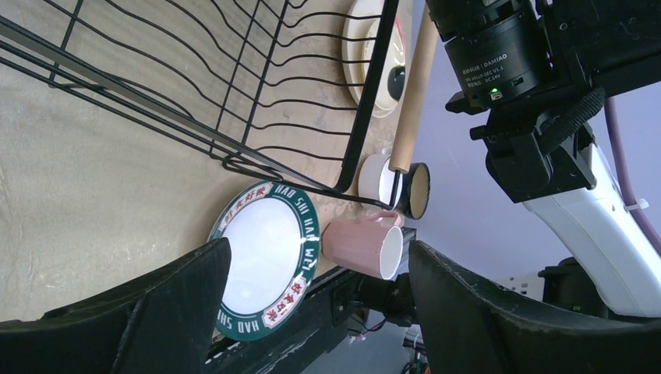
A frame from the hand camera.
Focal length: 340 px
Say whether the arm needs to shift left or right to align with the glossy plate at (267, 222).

Left.

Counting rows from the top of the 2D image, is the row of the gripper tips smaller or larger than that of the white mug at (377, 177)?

Larger.

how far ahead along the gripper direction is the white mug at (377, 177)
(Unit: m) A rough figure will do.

0.33 m.

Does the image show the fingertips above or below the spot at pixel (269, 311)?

Above.

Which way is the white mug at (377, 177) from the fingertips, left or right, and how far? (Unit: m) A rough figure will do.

Right by 0.08 m.

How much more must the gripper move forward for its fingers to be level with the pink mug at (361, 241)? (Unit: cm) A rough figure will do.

19 cm.

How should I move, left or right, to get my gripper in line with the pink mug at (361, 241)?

Right.

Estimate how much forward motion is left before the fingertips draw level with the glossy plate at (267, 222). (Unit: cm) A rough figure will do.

17 cm.

